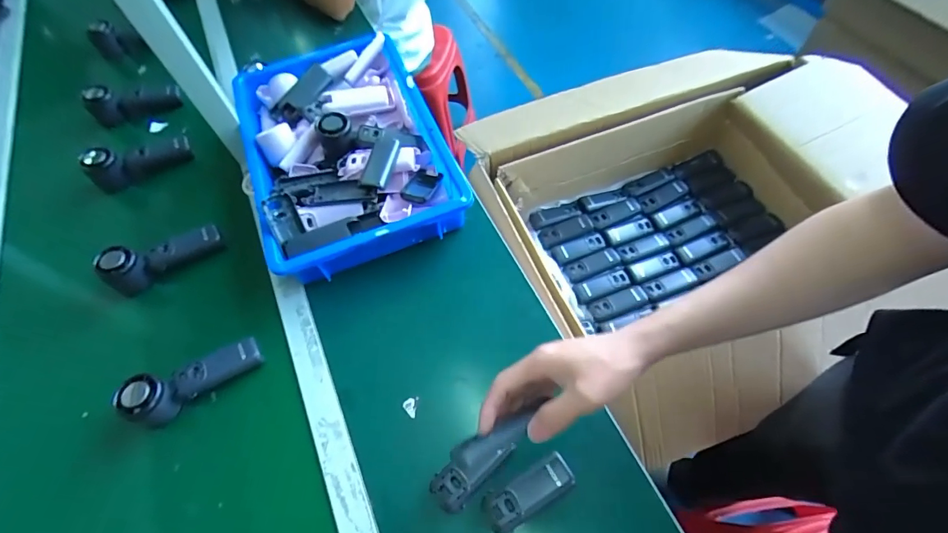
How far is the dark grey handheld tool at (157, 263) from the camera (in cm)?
67.6
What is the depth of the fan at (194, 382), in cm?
57.7
